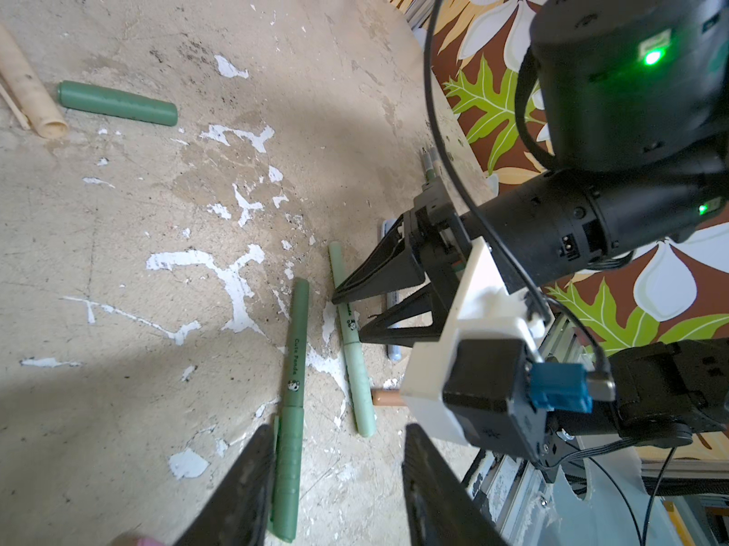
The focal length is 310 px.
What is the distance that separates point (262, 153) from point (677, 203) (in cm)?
25.5

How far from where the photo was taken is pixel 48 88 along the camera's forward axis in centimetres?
15.1

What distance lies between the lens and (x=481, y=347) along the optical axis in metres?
0.125

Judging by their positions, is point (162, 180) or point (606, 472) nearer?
point (162, 180)

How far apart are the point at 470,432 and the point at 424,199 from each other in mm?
120

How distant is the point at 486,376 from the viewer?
0.114 meters

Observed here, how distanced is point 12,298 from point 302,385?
5.47 inches

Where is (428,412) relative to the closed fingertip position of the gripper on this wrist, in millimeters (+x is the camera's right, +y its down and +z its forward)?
(34, 3, 33)

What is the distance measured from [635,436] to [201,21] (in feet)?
1.842

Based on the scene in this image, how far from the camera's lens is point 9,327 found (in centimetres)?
11.2

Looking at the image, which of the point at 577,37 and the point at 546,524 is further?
the point at 546,524

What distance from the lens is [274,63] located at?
0.295 m

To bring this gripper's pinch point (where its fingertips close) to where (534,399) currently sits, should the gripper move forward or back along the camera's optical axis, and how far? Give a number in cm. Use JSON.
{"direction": "forward", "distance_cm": 2.0}

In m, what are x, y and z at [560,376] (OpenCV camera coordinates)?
(0.067, 0.033, 0.113)

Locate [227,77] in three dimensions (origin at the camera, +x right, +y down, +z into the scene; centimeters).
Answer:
(-11.5, -15.3, 24.5)

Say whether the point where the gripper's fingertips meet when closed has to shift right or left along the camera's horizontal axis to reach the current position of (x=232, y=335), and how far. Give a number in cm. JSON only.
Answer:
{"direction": "left", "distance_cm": 6.9}

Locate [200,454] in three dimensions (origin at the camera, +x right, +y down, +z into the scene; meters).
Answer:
(-0.080, 0.083, 0.144)

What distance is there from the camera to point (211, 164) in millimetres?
205

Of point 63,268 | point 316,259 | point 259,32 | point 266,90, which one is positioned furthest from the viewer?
point 259,32

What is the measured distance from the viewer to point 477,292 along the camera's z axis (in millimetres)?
150

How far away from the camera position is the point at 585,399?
0.352ft

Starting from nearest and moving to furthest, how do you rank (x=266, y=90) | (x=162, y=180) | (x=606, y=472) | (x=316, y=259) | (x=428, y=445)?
(x=428, y=445) → (x=162, y=180) → (x=316, y=259) → (x=266, y=90) → (x=606, y=472)

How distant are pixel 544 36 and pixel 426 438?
148mm

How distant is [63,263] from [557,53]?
0.742 ft

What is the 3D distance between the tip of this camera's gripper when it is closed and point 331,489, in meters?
0.118

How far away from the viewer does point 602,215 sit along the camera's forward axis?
16.5 centimetres

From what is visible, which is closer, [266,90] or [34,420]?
[34,420]
